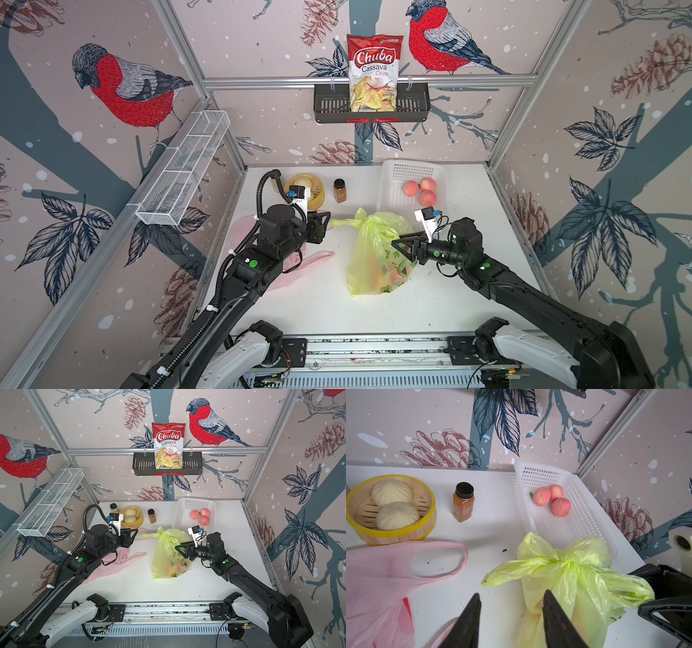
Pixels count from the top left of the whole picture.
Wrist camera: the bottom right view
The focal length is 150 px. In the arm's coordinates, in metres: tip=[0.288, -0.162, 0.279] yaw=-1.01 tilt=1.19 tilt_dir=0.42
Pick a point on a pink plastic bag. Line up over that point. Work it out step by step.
Pink plastic bag: pixel (359, 579)
Spot straight below the gripper: (464, 630)
Offset right in the image ≈ -0.201 m
Offset up in the image ≈ 0.065 m
Image right, in the arm's axes = (cos(yaw), sin(yaw)) = (cos(-1.01), sin(-1.01)) = (0.532, -0.847)
Image up, in the arm's axes = (-sin(yaw), cos(yaw)) = (0.847, 0.532)
Move = offset right · image right + offset up · image up = -0.201 · (0.532, -0.847) + 0.065 · (0.847, 0.532) = (-0.052, 0.205) m
Goal = tip + move = (0.288, -0.162) + (-0.052, 0.205) = (0.236, 0.043) m
Distance to move = √((-0.052)² + 0.205²) = 0.211 m
Lined up before moving (within 0.02 m)? 0.211 ≥ 0.02, so no
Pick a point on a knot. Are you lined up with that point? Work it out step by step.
Knot: pixel (564, 562)
Spot straight below the gripper: (464, 630)
Offset right in the image ≈ 0.100 m
Offset up in the image ≈ 0.059 m
Image right, in the arm's axes = (cos(yaw), sin(yaw)) = (cos(-1.01), sin(-1.01)) = (0.532, -0.847)
Image up, in the arm's axes = (-sin(yaw), cos(yaw)) = (0.847, 0.532)
Move = offset right · image right + offset up · image up = 0.100 · (0.532, -0.847) + 0.059 · (0.847, 0.532) = (0.103, -0.053) m
Goal = tip + move = (0.288, -0.162) + (0.103, -0.053) = (0.391, -0.215) m
Distance to move = √(0.103² + (-0.053)²) = 0.116 m
Lined up (within 0.02 m)? 0.116 ≥ 0.02, so no
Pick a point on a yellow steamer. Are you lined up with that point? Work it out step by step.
Yellow steamer: pixel (393, 535)
Spot straight below the gripper: (464, 630)
Offset right in the image ≈ -0.171 m
Offset up in the image ≈ 0.137 m
Image right, in the arm's axes = (cos(yaw), sin(yaw)) = (cos(-1.01), sin(-1.01)) = (0.532, -0.847)
Image up, in the arm's axes = (-sin(yaw), cos(yaw)) = (0.847, 0.532)
Move = offset right · image right + offset up · image up = -0.171 · (0.532, -0.847) + 0.137 · (0.847, 0.532) = (0.025, 0.218) m
Goal = tip + move = (0.288, -0.162) + (0.025, 0.218) = (0.313, 0.056) m
Distance to move = √(0.025² + 0.218²) = 0.219 m
Lined up (within 0.02 m)? 0.219 ≥ 0.02, so no
